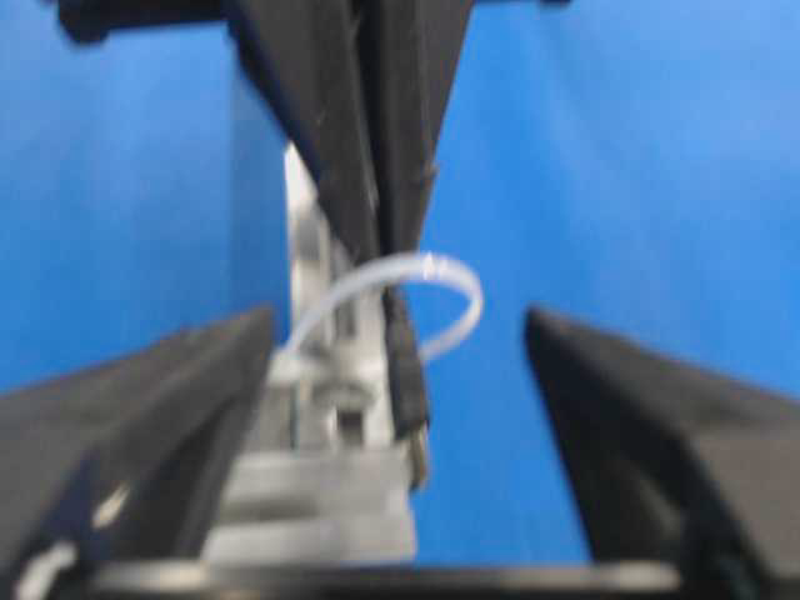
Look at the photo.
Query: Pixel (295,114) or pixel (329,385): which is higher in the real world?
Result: It's pixel (295,114).
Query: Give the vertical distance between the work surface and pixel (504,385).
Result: Its height is 0.0 centimetres.
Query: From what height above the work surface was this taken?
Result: The camera is at 22.8 centimetres.
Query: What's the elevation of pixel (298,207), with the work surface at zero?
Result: It's 2.6 centimetres up.
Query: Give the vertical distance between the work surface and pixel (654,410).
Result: Its height is 15.7 centimetres.
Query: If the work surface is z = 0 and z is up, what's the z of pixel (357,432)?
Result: Its height is 2.7 centimetres.
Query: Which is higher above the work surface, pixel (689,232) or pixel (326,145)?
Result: Pixel (326,145) is higher.
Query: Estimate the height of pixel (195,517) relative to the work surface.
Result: Its height is 12.2 centimetres.
